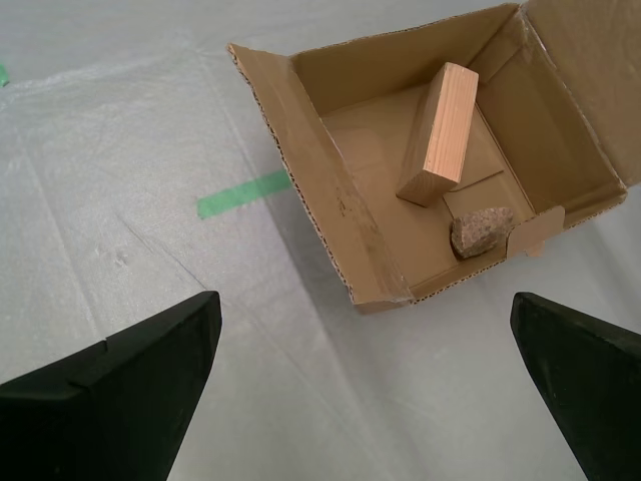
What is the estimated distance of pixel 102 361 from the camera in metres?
0.07

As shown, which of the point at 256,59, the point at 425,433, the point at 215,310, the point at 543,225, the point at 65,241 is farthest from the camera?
the point at 425,433

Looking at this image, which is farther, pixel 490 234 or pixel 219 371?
pixel 490 234

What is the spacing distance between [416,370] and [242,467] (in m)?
0.17

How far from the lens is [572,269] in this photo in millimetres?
430

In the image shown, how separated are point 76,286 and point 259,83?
22.5cm

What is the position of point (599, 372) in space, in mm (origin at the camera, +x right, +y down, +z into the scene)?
(52, 25, 75)

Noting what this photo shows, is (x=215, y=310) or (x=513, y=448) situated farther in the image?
(x=513, y=448)

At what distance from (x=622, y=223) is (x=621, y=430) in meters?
0.49

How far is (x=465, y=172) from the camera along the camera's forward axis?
1.383 feet

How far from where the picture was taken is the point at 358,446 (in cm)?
33.7

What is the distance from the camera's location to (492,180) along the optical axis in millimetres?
430

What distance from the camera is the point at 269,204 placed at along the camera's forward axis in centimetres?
37.5

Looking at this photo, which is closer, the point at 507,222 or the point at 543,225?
the point at 543,225

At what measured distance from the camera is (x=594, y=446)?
77 millimetres

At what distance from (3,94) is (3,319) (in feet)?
0.65

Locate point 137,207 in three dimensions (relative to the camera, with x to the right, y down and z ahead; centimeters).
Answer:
(-16.7, -3.2, 34.2)

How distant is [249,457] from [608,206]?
14.36 inches

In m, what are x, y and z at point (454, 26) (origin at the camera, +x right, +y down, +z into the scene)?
(0.114, -0.197, 0.352)

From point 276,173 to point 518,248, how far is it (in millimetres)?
225

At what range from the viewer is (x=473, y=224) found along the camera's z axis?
1.261 feet

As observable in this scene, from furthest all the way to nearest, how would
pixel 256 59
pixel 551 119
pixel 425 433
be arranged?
pixel 551 119, pixel 425 433, pixel 256 59

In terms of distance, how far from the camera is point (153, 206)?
0.35m
